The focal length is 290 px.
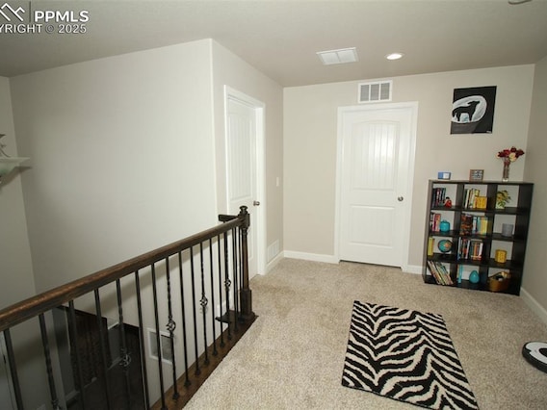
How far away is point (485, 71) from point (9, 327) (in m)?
4.27

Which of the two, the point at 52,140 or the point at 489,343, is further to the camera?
the point at 52,140

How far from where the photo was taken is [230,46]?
99.7 inches

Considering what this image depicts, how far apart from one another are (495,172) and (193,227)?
3352 millimetres

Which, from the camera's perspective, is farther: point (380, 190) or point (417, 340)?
point (380, 190)

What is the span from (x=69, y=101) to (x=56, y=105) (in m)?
0.23

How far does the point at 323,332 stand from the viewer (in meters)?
2.42

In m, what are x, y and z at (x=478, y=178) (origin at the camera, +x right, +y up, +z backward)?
(2.32, 0.30, -3.21)

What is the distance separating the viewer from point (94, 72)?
288 centimetres

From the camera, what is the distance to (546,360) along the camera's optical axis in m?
1.97

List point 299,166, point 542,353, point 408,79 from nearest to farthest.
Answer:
point 542,353, point 408,79, point 299,166

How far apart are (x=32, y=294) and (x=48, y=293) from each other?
3.81m

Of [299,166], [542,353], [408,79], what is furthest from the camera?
[299,166]

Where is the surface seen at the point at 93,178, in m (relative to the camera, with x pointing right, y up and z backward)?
(-1.95, 0.29, -3.13)

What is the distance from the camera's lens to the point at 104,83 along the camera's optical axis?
2.86 metres

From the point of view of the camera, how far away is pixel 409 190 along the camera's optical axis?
354 cm

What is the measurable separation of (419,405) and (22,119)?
15.7ft

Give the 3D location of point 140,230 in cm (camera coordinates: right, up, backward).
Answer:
(-139, -27, -299)

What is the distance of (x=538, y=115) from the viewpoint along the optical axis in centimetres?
284

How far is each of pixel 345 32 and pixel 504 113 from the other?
7.13ft

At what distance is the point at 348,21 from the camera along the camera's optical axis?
207cm

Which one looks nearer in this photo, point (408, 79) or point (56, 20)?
point (56, 20)

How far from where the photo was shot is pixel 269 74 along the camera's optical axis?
3333 millimetres
